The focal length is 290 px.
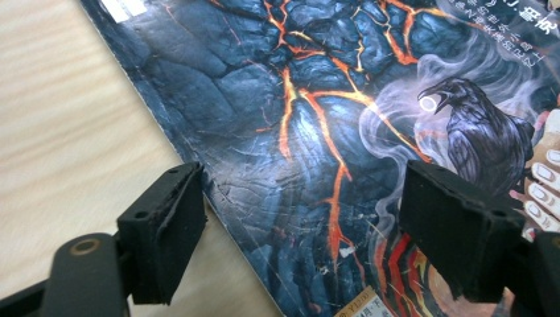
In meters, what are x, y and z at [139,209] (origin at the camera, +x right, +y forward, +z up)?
(-0.032, 0.065, -0.012)

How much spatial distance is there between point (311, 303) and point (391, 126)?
0.233ft

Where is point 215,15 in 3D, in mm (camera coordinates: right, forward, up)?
(-29, 130, 65)

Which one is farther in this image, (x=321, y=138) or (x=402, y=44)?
(x=402, y=44)

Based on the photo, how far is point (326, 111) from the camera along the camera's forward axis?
0.369 feet

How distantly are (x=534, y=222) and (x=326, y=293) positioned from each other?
78mm

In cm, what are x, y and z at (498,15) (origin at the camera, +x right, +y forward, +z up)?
(11.6, 15.1, 7.6)

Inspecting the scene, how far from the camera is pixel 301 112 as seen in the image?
0.111m

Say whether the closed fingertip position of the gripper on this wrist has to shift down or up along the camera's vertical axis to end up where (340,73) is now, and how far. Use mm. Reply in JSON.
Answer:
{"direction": "up", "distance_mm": 44}

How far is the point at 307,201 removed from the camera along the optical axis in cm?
9.7

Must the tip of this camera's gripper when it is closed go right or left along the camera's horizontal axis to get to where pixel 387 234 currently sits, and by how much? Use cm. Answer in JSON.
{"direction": "right", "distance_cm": 2.6}

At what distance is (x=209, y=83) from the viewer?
0.113m

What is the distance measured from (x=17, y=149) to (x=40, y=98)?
0.076 feet

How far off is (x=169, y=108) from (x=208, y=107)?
14 mm

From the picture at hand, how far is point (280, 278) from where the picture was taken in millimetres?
88

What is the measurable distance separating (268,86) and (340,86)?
30 mm

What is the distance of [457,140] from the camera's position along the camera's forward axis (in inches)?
4.41

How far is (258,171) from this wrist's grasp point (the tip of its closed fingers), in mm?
23

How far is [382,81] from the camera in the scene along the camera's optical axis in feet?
0.407

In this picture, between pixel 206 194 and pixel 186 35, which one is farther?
pixel 186 35

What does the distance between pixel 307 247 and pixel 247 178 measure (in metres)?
0.030

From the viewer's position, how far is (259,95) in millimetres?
113

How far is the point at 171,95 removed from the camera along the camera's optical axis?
108 millimetres

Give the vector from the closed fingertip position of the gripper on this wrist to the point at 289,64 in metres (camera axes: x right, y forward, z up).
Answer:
(-0.005, 0.009, 0.048)
